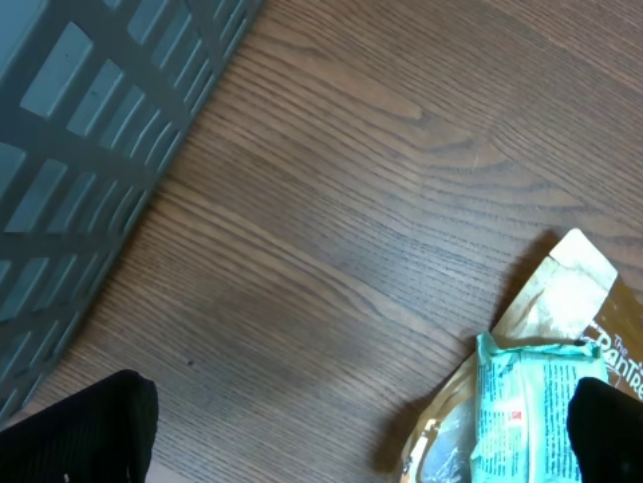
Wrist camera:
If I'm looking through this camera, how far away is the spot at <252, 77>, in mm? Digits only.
290

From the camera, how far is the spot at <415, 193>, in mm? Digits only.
287

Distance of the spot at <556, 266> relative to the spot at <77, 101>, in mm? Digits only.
260

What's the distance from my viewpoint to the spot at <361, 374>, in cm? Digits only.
28.4

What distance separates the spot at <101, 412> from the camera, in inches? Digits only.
3.3

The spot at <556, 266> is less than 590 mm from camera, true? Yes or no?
yes

